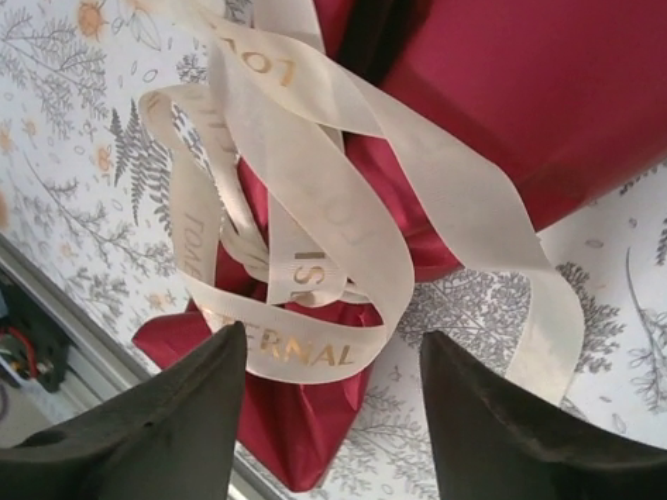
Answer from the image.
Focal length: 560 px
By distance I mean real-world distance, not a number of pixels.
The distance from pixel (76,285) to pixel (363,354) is 0.30 metres.
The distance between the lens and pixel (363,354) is 0.19 metres.
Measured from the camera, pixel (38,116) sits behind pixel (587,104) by 0.24 metres.
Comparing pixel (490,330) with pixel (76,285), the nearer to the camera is pixel (490,330).
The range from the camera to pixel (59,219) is 0.40 metres.
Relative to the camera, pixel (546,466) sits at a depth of 0.06 metres.
